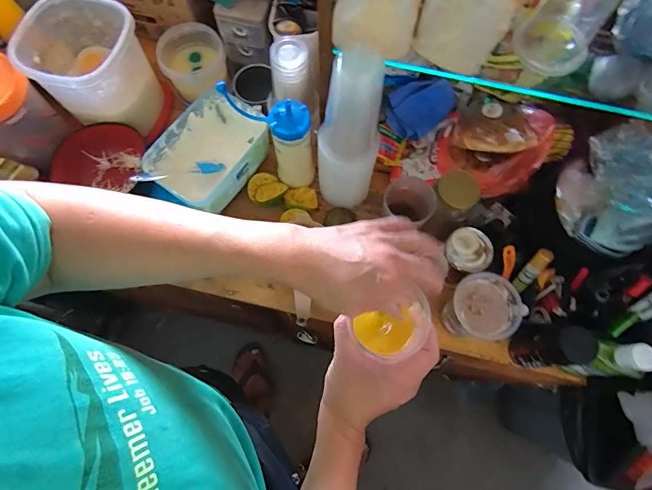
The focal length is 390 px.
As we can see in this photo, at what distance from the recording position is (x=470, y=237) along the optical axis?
0.587 m

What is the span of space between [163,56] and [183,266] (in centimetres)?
59.1

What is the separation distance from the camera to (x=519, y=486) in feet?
4.374

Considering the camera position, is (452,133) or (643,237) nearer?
(643,237)

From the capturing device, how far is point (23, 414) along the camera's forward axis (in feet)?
0.702

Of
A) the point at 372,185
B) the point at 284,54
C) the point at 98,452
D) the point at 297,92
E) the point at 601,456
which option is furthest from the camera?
the point at 601,456

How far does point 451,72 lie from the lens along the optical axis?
19.39 inches

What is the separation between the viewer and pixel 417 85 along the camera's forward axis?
0.678 metres

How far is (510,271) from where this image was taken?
606mm

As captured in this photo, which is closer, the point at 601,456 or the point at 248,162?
the point at 248,162

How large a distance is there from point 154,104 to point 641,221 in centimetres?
77.8

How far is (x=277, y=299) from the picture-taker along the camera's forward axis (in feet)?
2.156

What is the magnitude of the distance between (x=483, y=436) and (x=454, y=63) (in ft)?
4.402

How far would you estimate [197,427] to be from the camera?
1.163 feet

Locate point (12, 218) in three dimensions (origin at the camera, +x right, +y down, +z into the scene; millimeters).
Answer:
(-234, -20, 290)

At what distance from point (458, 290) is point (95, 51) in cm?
75.8

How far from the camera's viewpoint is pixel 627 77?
470 mm

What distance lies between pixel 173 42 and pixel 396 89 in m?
0.438

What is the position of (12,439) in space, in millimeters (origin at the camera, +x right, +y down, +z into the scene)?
(-162, 100, 201)

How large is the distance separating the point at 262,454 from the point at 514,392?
45.08 inches

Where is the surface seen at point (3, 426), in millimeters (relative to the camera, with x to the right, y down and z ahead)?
(-167, 94, 202)

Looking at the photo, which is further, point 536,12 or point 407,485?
point 407,485

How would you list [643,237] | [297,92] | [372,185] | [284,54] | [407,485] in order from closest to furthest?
[643,237], [284,54], [297,92], [372,185], [407,485]
